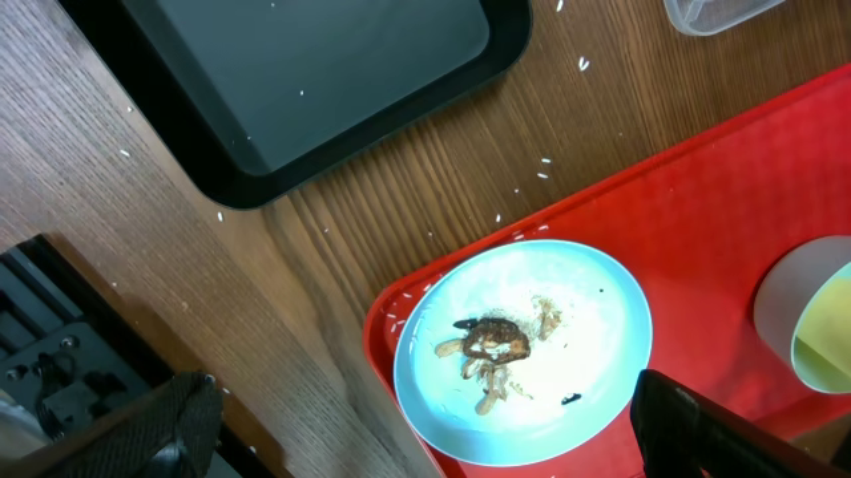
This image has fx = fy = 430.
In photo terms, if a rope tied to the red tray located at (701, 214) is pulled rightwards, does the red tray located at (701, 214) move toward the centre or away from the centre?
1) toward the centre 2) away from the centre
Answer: 2
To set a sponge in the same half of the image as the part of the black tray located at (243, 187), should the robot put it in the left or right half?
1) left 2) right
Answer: 1
